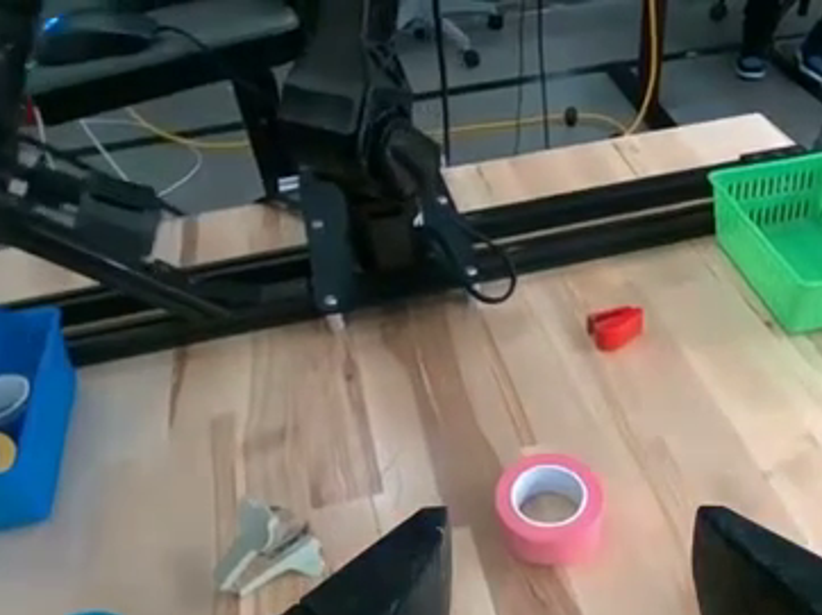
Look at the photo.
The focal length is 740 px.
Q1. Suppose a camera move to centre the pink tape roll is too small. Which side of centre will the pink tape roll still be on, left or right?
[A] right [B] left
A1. A

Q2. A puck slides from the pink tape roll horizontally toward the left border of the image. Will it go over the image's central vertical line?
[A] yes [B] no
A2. A

